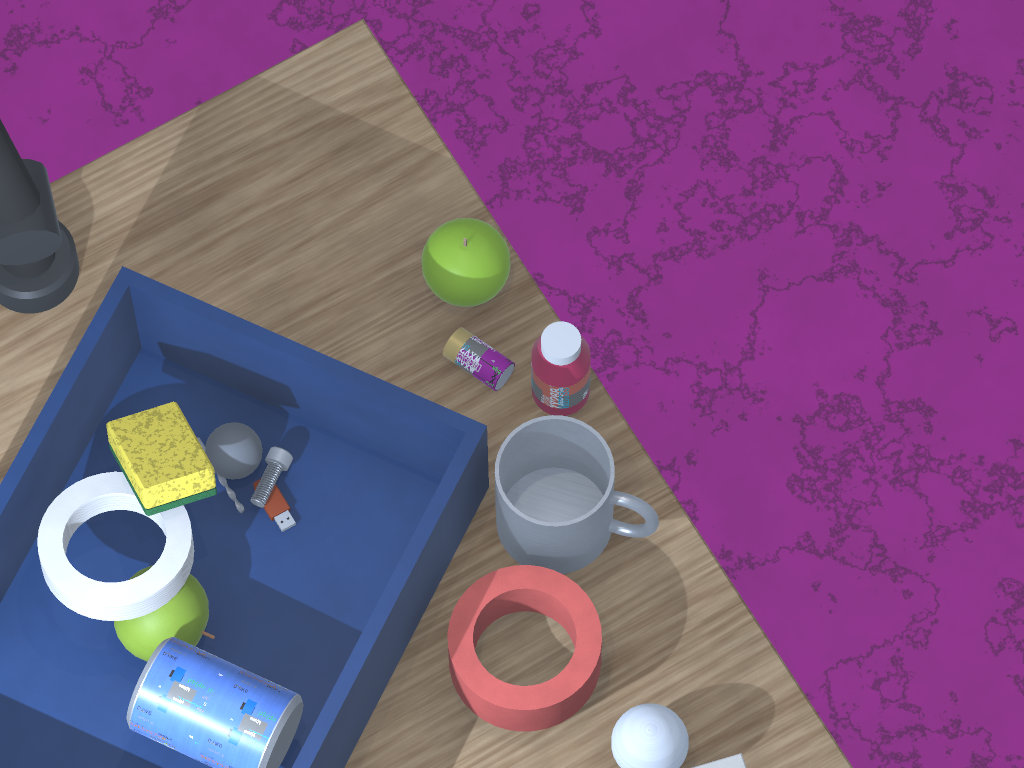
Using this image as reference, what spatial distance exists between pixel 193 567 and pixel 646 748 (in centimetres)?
37.6

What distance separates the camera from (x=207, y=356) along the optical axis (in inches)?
139.97

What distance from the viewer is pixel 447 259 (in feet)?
11.714

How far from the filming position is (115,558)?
11.605ft

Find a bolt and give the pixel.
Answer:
(271, 474)

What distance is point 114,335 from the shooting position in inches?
138.47

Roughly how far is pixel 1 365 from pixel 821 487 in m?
0.970

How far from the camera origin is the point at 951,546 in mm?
4272

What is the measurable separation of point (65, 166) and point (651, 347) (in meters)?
0.578

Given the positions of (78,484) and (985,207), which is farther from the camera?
(985,207)

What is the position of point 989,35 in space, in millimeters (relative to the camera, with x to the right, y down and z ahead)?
(452, -330, 4476)

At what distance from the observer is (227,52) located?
176.18 inches

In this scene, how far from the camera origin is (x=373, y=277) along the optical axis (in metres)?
3.630

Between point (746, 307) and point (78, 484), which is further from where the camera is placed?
point (746, 307)

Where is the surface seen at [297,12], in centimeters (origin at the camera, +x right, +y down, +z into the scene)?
(-20.4, -35.3, 449.1)

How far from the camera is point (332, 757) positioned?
11.199 feet

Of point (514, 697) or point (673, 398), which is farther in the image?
point (673, 398)

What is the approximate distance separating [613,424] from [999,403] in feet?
2.734
